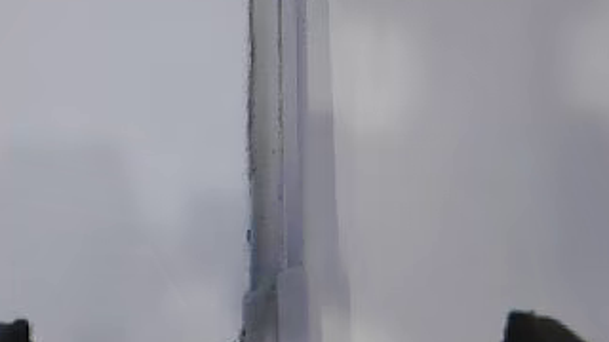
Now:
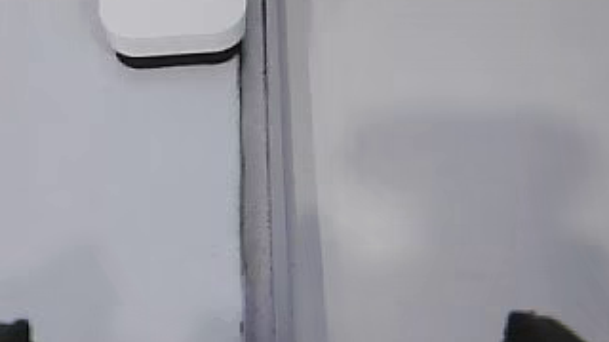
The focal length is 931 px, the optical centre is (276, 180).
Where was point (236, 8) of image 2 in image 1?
out of view
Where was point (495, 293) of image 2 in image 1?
[521, 200]
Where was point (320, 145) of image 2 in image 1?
[338, 30]
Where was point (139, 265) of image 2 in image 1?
[140, 163]
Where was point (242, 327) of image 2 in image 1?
[249, 236]
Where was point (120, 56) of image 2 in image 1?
out of view
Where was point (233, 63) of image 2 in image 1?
out of view
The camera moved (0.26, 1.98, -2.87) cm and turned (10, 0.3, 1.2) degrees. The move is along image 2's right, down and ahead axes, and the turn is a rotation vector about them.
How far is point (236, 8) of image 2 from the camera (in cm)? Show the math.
In image 1: out of view, so can't triangulate
Depth ~ 39.9 cm
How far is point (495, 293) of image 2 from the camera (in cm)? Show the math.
In image 1: (521, 200)
Lens distortion: small
Without the rotation = (521, 200) rotated by (-10, -0.3, -1.2) degrees = (522, 359)
Disparity in y = 359 - 293 = 66 px
Pixels from centre = 359 - 180 = 179 px
Depth = (focal length * move down - pixels from centre * move ahead) / disparity = (931 * 1.98 - 179 * (-2.87)) / 66 = (1843.38 - (-513.73)) / 66 = 2357.11 / 66 = 35.7 cm
